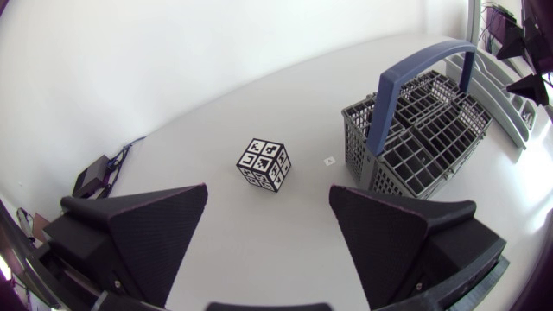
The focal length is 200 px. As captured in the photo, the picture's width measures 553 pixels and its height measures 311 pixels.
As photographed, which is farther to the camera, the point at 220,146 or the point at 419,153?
the point at 220,146

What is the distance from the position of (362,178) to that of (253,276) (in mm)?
209

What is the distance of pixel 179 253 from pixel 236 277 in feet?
0.747

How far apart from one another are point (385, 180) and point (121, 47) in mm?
665

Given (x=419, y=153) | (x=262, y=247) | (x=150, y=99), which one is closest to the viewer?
(x=419, y=153)

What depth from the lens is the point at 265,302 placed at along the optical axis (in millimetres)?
206

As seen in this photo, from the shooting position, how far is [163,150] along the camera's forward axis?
511 mm

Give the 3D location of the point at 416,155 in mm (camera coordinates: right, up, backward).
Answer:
(157, -16, -164)

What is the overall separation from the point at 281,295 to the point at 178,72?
59.1 cm

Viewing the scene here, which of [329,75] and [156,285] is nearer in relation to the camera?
[156,285]

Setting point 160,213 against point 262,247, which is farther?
point 262,247

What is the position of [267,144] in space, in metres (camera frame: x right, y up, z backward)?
(-0.002, -0.006, -0.322)

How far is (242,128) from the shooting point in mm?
466

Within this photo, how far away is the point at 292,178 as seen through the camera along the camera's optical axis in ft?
1.099

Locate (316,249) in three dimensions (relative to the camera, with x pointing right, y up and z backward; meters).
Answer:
(0.069, -0.154, -0.242)

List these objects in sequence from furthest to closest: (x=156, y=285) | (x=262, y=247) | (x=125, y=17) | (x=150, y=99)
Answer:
(x=150, y=99) > (x=125, y=17) > (x=262, y=247) > (x=156, y=285)

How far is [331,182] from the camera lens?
0.306 meters

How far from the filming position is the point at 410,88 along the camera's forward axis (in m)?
0.228

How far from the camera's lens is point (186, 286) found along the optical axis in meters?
0.244

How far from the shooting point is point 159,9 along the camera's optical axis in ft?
1.229

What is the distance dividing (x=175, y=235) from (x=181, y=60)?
546 millimetres

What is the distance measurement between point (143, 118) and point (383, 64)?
0.790 m

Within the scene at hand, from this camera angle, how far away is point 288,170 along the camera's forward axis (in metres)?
0.343
